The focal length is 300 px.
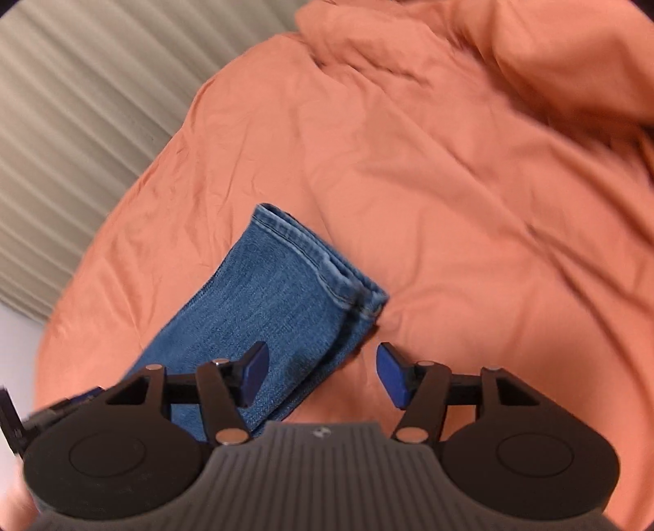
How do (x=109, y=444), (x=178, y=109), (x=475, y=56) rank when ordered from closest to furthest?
1. (x=109, y=444)
2. (x=475, y=56)
3. (x=178, y=109)

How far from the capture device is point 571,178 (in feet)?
0.376

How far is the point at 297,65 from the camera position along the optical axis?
16.87 inches

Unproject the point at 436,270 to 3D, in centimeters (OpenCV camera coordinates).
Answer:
(6.2, -0.4, 17.0)

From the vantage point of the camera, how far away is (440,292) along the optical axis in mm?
163

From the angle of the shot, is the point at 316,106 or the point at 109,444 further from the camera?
the point at 316,106

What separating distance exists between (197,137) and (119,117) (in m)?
0.892

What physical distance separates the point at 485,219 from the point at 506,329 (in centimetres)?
6.7

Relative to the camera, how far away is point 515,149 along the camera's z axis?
5.62 inches

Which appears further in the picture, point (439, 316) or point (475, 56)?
point (475, 56)

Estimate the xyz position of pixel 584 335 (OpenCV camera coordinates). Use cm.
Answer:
(12.4, 2.9, 10.9)

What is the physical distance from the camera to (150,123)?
3.548 ft

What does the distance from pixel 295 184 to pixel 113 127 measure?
1.314m

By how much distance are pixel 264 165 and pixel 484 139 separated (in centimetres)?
28.2

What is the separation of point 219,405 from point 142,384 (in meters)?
0.029

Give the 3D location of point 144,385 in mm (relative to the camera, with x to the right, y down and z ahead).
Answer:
(-56, 33, 75)

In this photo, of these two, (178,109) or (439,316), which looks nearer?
(439,316)

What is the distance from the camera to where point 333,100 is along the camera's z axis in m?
0.320

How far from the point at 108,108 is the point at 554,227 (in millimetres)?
1553

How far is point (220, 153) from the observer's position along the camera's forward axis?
45.5 cm

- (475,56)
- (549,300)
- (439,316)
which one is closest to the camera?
(549,300)

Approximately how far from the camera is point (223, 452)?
50 millimetres

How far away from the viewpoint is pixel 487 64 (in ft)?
0.747
